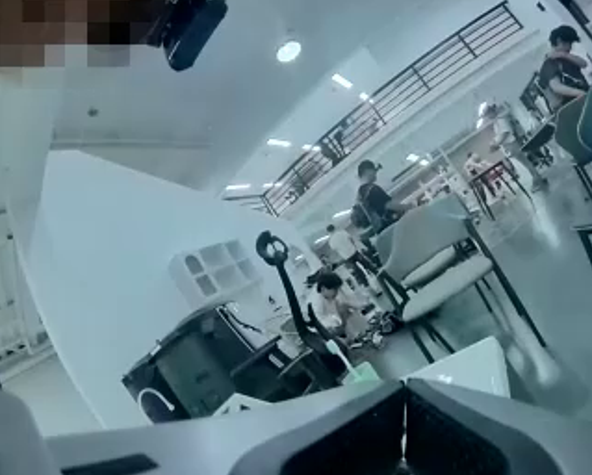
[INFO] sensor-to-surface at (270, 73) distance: 6.05 metres
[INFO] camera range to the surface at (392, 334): 2.23 metres
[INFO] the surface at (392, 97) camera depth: 5.59 metres
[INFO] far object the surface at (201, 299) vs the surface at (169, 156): the surface at (169, 156)
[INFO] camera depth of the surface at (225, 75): 5.76 metres
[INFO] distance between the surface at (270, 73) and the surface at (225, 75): 0.97 metres
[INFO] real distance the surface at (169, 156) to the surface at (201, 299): 4.76 metres
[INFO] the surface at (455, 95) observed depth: 4.82 metres
